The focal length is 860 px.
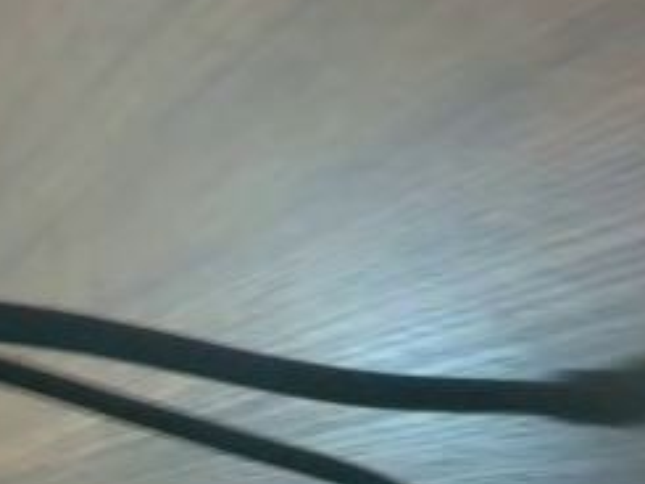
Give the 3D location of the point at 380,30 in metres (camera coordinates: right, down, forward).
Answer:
(0.015, -0.058, 0.245)

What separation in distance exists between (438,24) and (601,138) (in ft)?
0.19

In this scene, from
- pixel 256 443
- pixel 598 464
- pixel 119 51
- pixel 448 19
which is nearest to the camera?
pixel 598 464

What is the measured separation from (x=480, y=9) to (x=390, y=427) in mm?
106

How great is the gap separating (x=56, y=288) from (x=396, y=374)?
0.657 ft

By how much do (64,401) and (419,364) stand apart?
0.19 m

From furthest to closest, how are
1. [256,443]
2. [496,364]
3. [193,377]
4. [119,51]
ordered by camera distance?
1. [119,51]
2. [193,377]
3. [256,443]
4. [496,364]

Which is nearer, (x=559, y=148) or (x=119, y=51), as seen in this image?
(x=559, y=148)

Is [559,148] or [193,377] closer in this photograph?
[559,148]

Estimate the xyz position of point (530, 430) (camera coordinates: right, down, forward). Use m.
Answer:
(0.044, 0.041, 0.194)

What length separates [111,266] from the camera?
33.5cm

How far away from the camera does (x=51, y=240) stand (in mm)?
379

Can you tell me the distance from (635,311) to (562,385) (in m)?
0.02

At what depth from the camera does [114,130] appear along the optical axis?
0.35m

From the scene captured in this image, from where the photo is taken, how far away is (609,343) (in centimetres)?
18.4

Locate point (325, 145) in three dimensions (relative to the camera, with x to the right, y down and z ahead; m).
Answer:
(0.000, -0.028, 0.254)

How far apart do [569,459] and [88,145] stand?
25.2 cm

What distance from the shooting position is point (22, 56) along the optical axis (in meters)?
0.43

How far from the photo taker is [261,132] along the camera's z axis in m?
0.28

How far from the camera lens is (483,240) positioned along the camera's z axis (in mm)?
210

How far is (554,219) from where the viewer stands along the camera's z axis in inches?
7.78

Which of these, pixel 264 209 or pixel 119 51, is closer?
pixel 264 209

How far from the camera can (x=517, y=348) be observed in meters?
0.20
